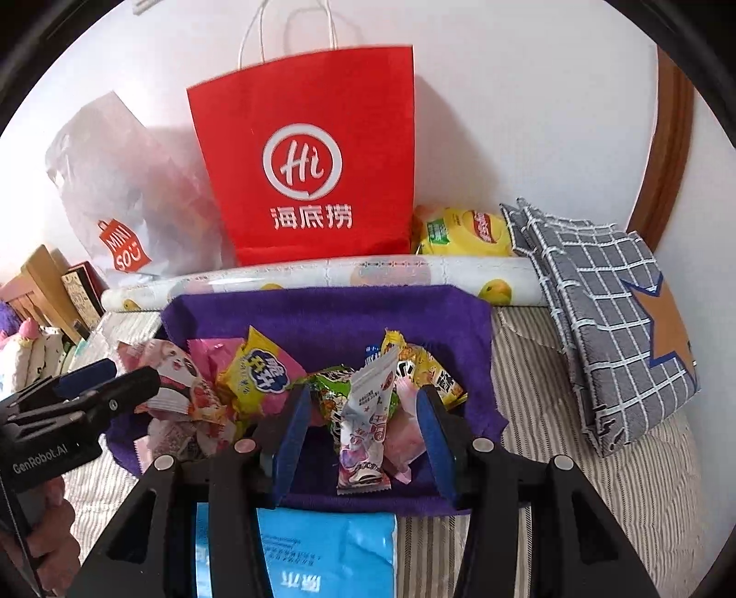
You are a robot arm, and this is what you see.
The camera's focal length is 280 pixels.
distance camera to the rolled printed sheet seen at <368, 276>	29.0 cm
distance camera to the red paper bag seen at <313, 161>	24.8 cm
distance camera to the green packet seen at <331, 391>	19.0 cm
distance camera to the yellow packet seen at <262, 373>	19.6 cm
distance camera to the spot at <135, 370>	12.3 cm
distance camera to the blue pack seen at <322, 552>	10.9 cm
